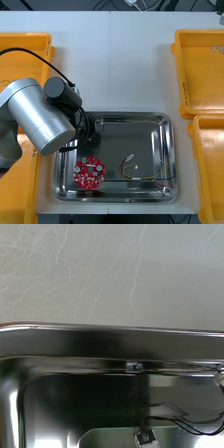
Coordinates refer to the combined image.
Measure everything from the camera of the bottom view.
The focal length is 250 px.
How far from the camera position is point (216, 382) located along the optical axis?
0.133m

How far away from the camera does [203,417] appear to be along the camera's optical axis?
0.137 meters

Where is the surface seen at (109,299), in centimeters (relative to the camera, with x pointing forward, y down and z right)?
(12.0, -1.7, -0.1)

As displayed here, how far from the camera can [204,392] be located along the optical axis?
13.4 cm

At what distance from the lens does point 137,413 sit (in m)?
0.132

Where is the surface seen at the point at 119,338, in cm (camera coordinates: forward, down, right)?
(9.0, 0.1, 0.3)

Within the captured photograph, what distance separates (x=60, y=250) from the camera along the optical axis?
0.113 m

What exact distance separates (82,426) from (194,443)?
0.066 metres

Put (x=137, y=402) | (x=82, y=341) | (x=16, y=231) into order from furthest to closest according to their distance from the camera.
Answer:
1. (x=137, y=402)
2. (x=16, y=231)
3. (x=82, y=341)

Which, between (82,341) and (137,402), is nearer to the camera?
(82,341)

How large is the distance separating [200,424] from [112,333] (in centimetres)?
8.6

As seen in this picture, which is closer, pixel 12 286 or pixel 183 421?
pixel 12 286

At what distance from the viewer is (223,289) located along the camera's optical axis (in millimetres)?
124

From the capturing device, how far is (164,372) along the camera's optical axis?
0.422 ft

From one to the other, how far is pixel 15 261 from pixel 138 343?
0.066m

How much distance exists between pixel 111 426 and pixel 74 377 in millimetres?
34

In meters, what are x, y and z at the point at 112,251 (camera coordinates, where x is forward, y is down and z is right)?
(0.116, -0.038, 0.000)

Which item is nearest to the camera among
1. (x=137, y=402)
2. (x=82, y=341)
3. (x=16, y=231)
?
(x=82, y=341)

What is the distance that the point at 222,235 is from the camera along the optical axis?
119 millimetres

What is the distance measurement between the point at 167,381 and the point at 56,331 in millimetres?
69

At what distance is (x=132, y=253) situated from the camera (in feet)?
0.382

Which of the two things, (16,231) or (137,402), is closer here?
(16,231)
